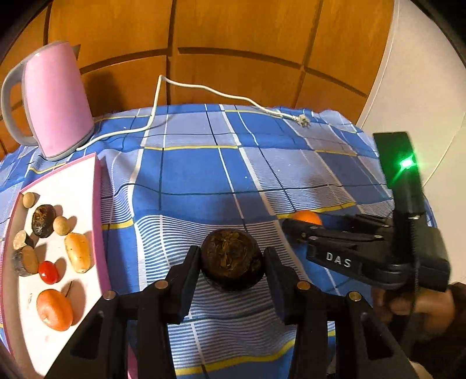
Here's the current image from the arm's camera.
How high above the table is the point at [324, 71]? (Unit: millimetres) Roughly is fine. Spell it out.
one hundred seventy-eight millimetres
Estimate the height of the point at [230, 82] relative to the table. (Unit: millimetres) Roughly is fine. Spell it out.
sixty-three millimetres
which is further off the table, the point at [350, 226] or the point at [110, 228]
the point at [350, 226]
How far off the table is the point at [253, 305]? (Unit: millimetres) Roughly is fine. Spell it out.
seventeen millimetres
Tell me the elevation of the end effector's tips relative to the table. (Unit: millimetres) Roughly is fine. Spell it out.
fifty-two millimetres
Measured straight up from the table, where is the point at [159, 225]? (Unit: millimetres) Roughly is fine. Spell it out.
twenty-nine millimetres
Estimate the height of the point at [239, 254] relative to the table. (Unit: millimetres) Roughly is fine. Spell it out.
seventy-two millimetres
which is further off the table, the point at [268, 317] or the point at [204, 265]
the point at [204, 265]
